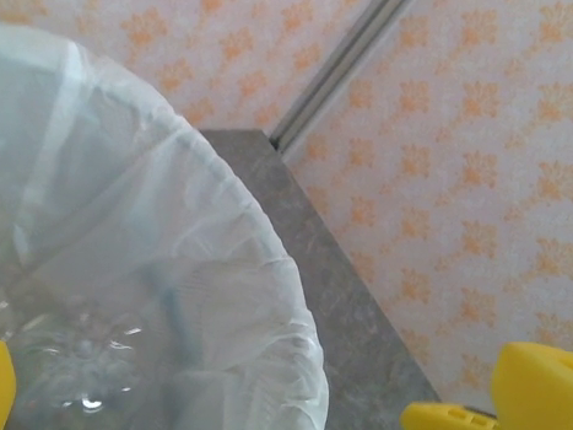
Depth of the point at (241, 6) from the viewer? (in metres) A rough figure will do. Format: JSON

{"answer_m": 0.59}

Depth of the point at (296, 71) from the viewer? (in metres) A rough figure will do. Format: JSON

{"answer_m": 0.76}

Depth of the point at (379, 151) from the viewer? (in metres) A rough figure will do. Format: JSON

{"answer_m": 0.77}

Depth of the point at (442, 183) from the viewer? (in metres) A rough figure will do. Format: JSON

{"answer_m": 0.70}

